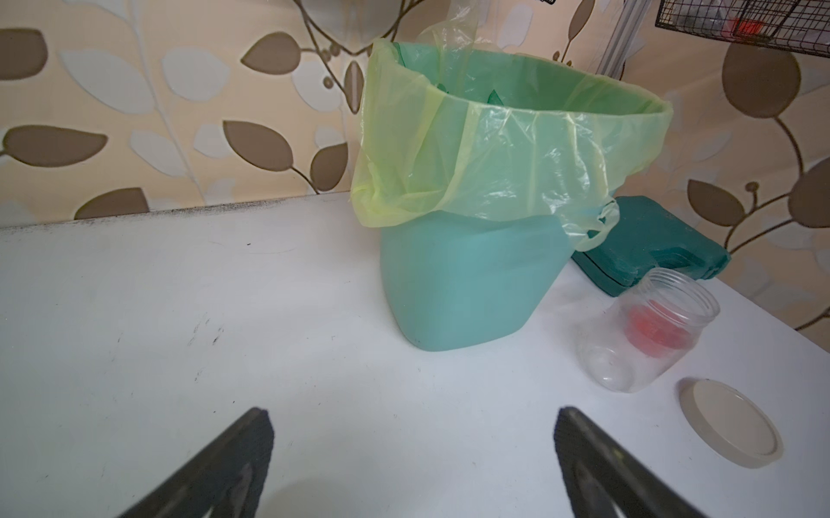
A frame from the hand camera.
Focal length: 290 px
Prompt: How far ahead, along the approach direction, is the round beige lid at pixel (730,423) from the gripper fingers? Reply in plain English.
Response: Measured along the approach axis, the fingertips are short of the round beige lid at pixel (730,423) by 13.6 centimetres.

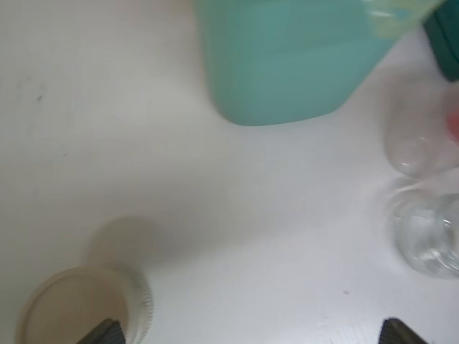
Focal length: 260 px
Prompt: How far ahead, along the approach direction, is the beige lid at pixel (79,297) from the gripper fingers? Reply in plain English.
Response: Measured along the approach axis, the fingertips are short of the beige lid at pixel (79,297) by 7.9 centimetres.

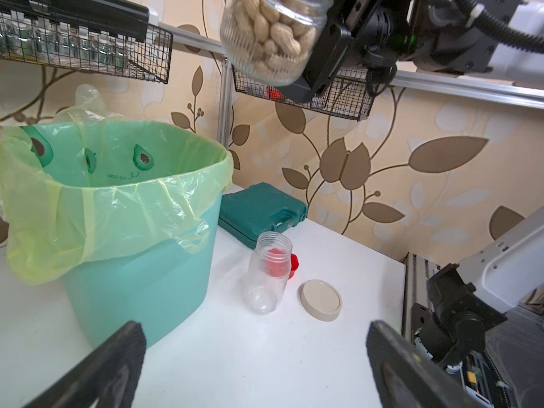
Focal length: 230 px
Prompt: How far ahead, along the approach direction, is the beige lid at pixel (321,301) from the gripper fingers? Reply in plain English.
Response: Measured along the approach axis, the fingertips are short of the beige lid at pixel (321,301) by 25.2 centimetres.

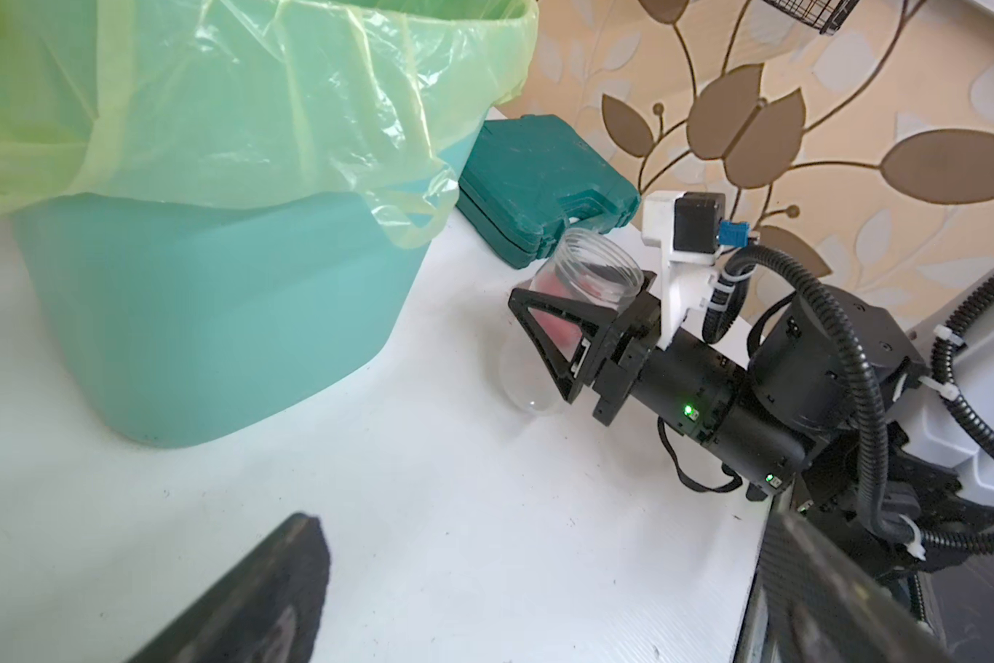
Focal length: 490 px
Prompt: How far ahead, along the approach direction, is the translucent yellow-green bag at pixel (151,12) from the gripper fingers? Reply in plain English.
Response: Measured along the approach axis, the fingertips are short of the translucent yellow-green bag at pixel (151,12) by 7.4 centimetres.

